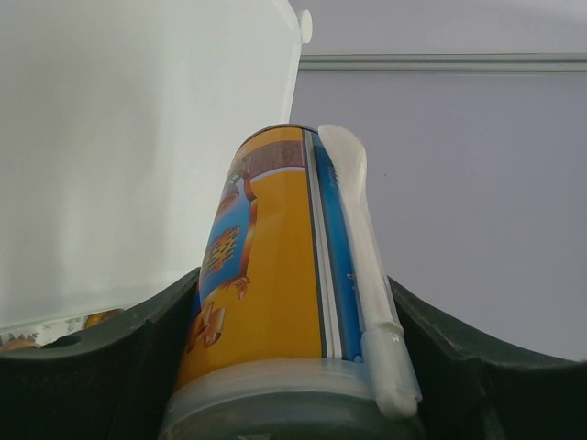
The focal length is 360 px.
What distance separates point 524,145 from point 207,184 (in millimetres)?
724

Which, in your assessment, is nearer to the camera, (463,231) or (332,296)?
(332,296)

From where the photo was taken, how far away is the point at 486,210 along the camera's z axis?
0.765 m

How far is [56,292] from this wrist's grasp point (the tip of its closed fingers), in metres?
0.126

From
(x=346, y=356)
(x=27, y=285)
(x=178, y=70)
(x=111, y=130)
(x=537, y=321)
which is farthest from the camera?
(x=537, y=321)

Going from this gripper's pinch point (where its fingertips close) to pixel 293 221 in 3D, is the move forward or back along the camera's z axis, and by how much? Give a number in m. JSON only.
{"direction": "back", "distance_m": 0.046}

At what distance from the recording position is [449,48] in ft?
2.456

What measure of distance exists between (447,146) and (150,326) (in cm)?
82.5

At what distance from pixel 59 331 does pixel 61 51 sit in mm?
140

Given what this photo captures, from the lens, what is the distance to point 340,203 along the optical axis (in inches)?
4.35

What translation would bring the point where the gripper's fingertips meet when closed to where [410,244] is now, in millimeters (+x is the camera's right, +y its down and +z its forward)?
(267, 26, 667)

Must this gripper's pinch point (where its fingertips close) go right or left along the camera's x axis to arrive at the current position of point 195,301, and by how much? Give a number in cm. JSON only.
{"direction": "left", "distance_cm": 2.4}

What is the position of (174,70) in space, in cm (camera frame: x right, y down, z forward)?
(-8.1, -10.4, 23.6)

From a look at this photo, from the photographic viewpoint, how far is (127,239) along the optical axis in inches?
8.72

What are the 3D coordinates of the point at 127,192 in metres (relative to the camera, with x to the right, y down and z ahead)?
(-0.102, -0.020, 0.215)

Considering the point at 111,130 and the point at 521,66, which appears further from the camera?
the point at 521,66

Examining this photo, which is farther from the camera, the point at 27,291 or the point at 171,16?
the point at 171,16

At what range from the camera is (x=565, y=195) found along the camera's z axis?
718 millimetres

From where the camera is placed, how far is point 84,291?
0.198 metres

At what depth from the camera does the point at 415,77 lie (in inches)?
31.88

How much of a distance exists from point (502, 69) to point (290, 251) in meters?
0.862

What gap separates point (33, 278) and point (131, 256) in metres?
0.062

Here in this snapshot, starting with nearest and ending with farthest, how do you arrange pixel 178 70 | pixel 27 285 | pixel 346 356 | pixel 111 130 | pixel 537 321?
pixel 346 356 → pixel 27 285 → pixel 111 130 → pixel 178 70 → pixel 537 321

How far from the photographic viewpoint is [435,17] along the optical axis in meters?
0.634

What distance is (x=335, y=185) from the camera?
0.117 m

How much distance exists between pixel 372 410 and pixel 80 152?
186mm

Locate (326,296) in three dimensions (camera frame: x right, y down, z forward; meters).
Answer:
(0.007, 0.017, 0.085)
